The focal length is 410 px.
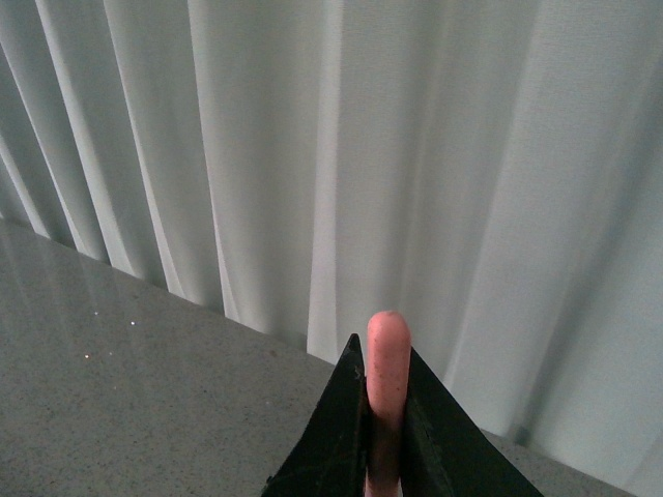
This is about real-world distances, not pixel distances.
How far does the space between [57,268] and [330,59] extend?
0.675m

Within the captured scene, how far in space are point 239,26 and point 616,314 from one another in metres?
0.443

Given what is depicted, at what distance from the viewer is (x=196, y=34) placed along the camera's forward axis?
0.415 metres

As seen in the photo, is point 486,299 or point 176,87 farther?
point 176,87

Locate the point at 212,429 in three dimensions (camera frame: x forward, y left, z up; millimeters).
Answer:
(474, 138, -203)

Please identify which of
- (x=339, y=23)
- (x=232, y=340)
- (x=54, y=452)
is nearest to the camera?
(x=339, y=23)

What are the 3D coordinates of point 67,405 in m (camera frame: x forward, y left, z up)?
(0.497, 0.322, -0.184)

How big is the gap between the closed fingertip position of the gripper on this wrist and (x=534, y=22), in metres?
0.300

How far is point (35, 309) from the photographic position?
656mm

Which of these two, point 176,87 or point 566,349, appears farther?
point 176,87

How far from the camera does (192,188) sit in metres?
0.568

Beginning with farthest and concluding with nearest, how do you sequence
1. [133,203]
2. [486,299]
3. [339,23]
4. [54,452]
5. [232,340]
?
[133,203] → [232,340] → [54,452] → [486,299] → [339,23]

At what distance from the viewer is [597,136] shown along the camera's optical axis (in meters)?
0.306

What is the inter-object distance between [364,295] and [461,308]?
11.3cm

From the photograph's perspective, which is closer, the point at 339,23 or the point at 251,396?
the point at 339,23

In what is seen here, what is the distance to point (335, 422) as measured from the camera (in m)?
0.069

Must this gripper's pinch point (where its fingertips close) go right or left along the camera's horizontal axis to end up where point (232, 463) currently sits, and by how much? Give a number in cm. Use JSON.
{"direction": "left", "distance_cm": 11.5}

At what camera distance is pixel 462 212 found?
42.0cm

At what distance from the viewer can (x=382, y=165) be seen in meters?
0.399

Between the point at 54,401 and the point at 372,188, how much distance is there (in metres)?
0.463

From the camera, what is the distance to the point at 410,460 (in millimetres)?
70

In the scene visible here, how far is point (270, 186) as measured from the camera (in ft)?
1.637

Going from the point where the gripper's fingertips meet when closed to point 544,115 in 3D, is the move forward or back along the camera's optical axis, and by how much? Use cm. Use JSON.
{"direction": "forward", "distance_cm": 20.5}

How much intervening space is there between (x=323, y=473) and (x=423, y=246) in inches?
17.28

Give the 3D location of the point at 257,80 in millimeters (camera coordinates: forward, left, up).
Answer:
(426, 78, 180)

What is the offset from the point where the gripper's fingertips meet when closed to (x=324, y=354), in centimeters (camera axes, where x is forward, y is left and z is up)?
(47.1, 1.8, -11.7)

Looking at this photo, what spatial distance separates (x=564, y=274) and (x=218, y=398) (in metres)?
0.413
